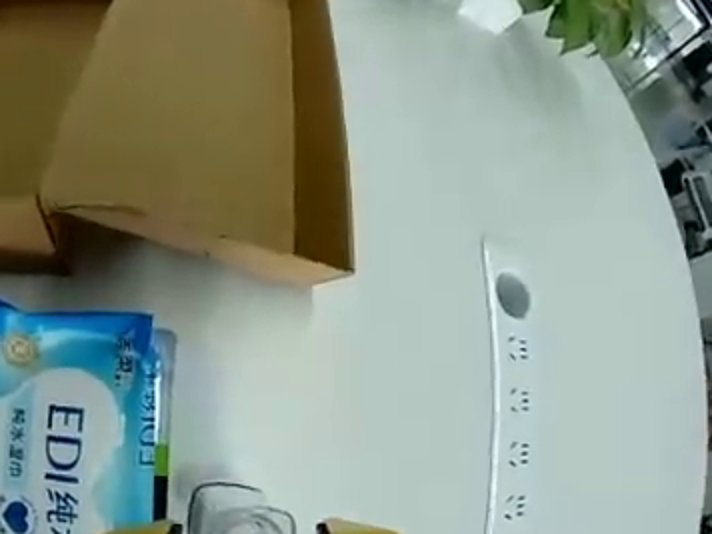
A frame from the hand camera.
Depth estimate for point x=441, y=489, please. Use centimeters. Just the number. 25.4
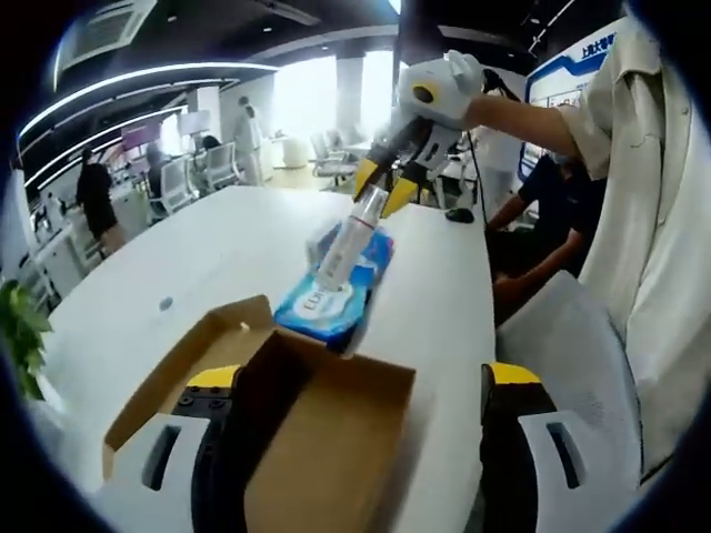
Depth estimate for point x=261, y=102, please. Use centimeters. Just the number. 409.5
